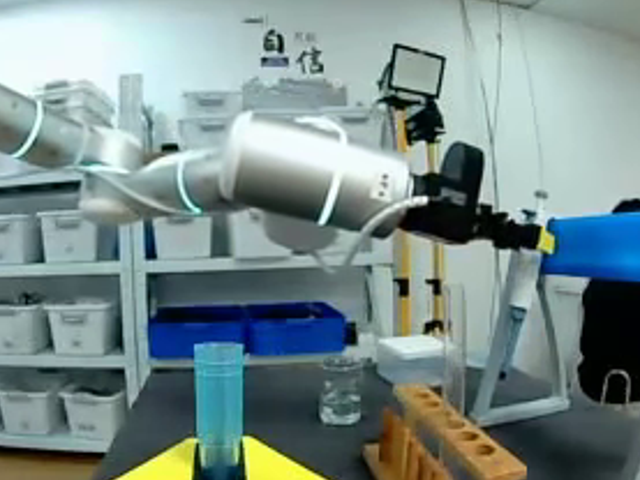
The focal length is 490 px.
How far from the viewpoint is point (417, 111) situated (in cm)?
231.8

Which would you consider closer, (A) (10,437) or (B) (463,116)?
(A) (10,437)

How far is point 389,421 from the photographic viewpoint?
47.5 centimetres

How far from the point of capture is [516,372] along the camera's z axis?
0.83m

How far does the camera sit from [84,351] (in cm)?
191.9

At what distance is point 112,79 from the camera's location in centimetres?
247.4

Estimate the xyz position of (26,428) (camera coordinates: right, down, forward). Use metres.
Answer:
(-1.360, 0.899, 1.879)

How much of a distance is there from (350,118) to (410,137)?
0.46 metres

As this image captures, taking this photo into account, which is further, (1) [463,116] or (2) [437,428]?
(1) [463,116]

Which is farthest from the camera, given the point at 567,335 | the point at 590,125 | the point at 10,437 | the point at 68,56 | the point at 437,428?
the point at 590,125

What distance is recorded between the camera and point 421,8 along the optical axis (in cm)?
285.9

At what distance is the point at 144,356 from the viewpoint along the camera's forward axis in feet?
6.46

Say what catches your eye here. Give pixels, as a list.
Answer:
- wooden test-tube rack (444, 471)
- glass beaker (340, 393)

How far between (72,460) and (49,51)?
90.42 inches

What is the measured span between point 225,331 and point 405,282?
79.7 cm

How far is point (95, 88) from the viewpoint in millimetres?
2042

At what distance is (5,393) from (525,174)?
3.20 metres

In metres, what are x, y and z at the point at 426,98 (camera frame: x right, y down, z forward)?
(0.491, -0.630, 2.094)
